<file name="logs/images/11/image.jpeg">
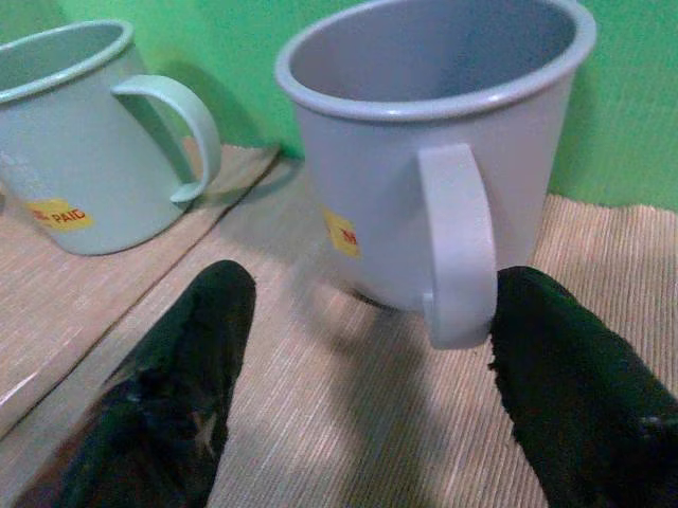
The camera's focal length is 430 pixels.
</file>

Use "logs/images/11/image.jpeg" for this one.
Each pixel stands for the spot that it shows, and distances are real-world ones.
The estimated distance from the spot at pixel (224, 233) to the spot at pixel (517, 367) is 171 millimeters.
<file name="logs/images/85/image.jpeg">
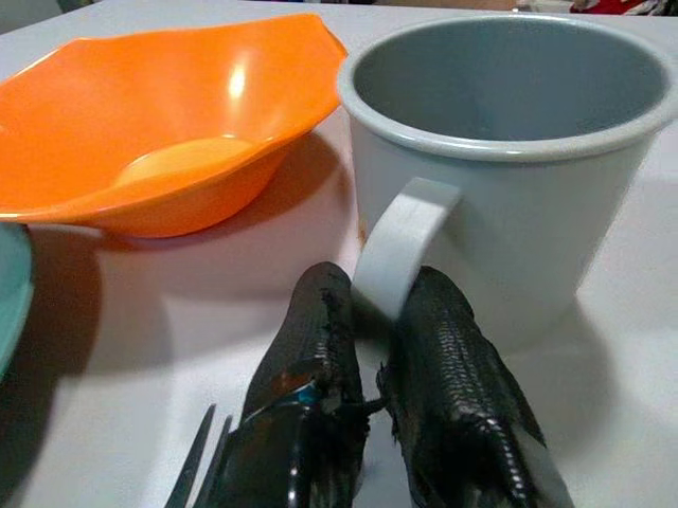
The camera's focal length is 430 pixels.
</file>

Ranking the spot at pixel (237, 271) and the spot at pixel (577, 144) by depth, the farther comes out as the spot at pixel (237, 271).
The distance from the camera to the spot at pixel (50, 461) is 131 millimeters.
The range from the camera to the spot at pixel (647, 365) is 133 millimeters.
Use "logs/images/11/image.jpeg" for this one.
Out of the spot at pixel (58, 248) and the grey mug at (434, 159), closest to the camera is the grey mug at (434, 159).
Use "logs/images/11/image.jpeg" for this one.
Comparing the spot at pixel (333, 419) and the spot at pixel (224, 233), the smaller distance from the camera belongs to the spot at pixel (333, 419).
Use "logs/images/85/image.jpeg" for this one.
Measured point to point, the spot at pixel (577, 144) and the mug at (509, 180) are 14 millimeters apart.
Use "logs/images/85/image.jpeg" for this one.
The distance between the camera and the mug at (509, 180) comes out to 89 millimeters.
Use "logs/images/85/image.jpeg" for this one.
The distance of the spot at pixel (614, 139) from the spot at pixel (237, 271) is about 142 millimeters.
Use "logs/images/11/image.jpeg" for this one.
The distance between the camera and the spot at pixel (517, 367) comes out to 81 millimeters.
